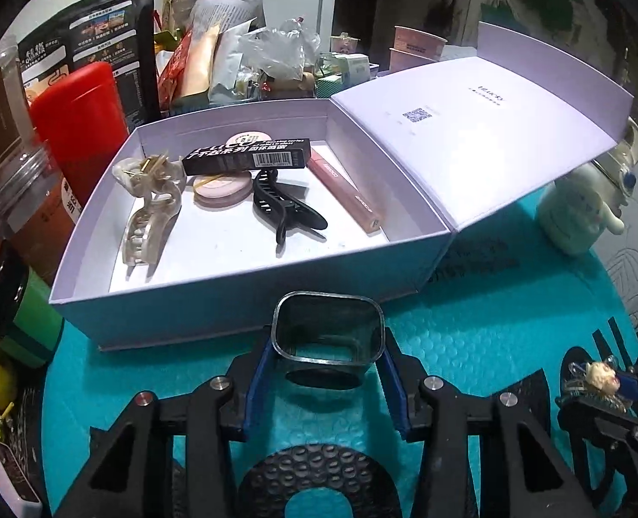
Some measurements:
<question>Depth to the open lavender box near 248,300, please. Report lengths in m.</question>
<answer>0.120 metres</answer>
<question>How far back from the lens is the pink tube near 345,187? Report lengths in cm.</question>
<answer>21.6 centimetres</answer>
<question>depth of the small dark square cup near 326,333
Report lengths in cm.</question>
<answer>13.6 centimetres</answer>
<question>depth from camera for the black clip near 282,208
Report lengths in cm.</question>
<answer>18.1 centimetres</answer>
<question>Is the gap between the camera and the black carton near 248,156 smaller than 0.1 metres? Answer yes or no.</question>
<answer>no</answer>
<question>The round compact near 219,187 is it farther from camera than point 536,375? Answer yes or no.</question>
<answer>yes</answer>
